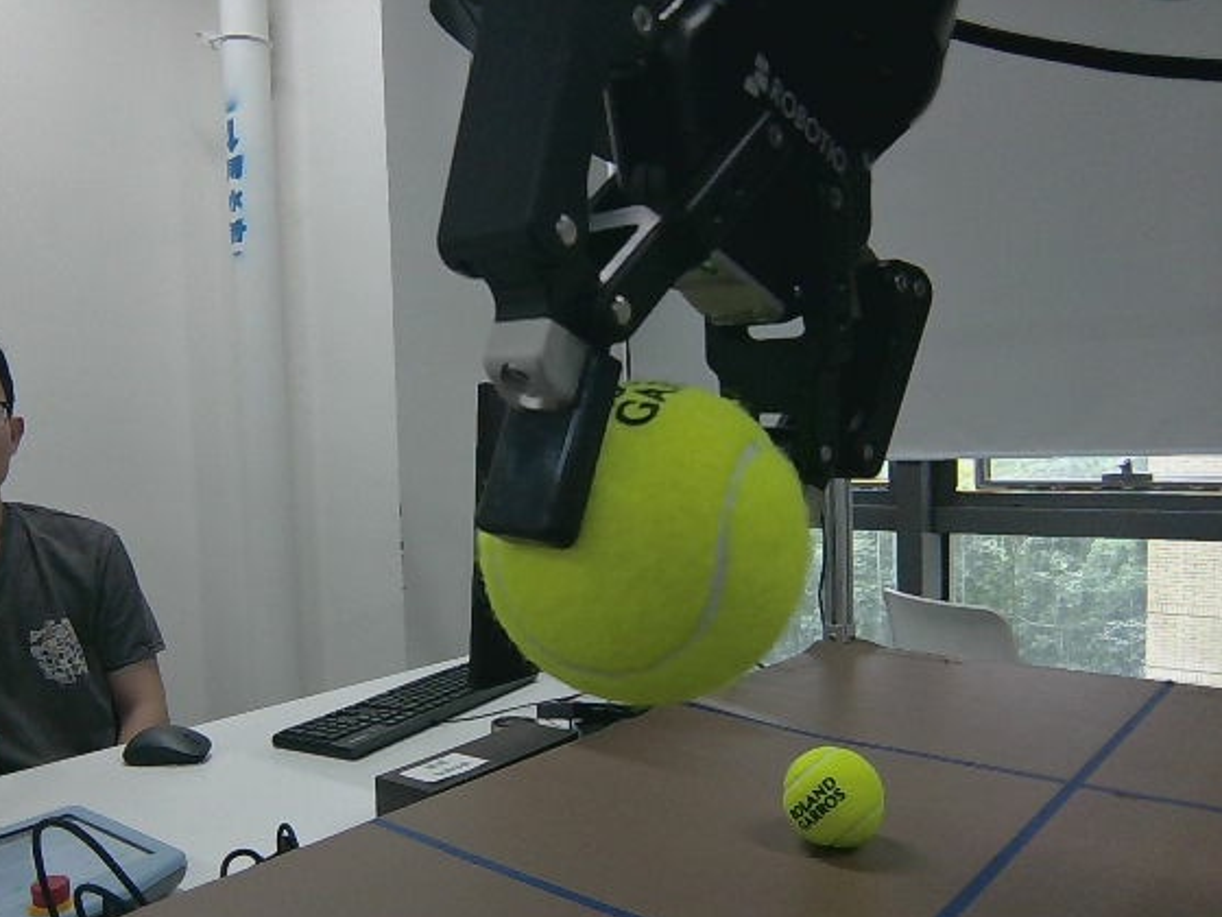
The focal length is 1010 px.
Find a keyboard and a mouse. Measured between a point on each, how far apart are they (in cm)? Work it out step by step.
Keyboard: at (376, 721), depth ~ 134.4 cm
Mouse: at (166, 743), depth ~ 125.4 cm
Offset in the image plane ~ 24.4 cm
Depth offset = 134.4 - 125.4 = 9.0 cm
Straight-line distance = sqrt(offset in the image plane**2 + depth offset**2) = sqrt(24.4**2 + 9.0**2) = 26.0 cm
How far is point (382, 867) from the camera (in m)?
0.695
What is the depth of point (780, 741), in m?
0.946
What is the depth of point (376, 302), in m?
2.398
